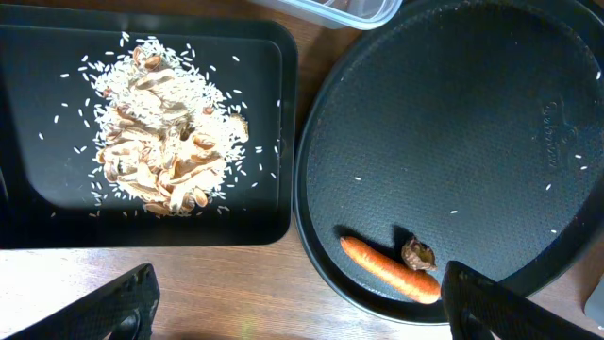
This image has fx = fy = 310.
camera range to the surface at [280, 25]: 24.5 cm
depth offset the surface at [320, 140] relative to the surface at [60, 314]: 23.2 cm
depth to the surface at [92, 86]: 25.9 cm
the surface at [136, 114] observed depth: 26.4 cm
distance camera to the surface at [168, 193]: 28.5 cm
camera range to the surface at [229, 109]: 27.7 cm
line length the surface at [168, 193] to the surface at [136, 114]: 7.5 cm
